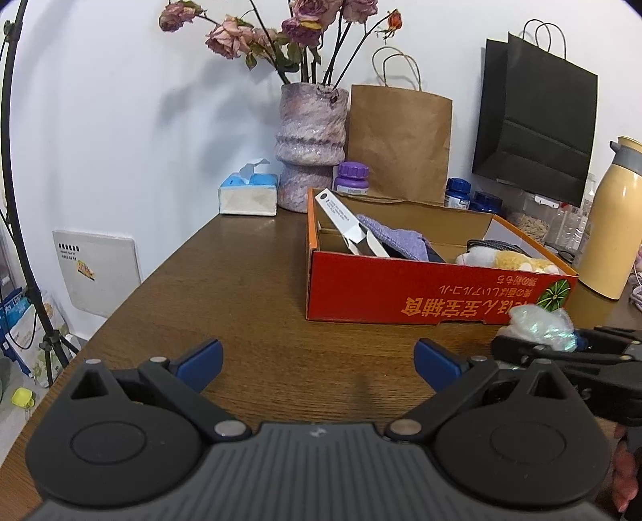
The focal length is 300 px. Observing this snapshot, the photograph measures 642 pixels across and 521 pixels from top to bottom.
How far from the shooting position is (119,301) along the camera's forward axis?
0.831 metres

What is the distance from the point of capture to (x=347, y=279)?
0.801 ft

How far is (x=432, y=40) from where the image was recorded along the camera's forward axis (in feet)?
1.511

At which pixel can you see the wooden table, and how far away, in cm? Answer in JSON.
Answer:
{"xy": [241, 281], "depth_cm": 31.8}

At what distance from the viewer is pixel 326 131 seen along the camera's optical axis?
1.548ft

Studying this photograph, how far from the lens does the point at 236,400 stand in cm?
18.2

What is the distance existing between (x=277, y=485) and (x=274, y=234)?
1.373 ft

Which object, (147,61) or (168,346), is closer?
(168,346)

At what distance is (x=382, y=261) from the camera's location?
0.236 meters

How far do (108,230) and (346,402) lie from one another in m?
0.862

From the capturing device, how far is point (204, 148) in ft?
2.016

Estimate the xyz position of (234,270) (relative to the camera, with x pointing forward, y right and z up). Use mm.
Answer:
(338, -98, -3)

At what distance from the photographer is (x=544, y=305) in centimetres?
27.4

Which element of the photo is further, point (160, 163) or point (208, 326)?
point (160, 163)

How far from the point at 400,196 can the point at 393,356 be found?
0.388 meters

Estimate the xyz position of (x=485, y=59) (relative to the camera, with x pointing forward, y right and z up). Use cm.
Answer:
(45.1, 35.6, 44.6)

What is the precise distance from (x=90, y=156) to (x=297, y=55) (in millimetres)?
651
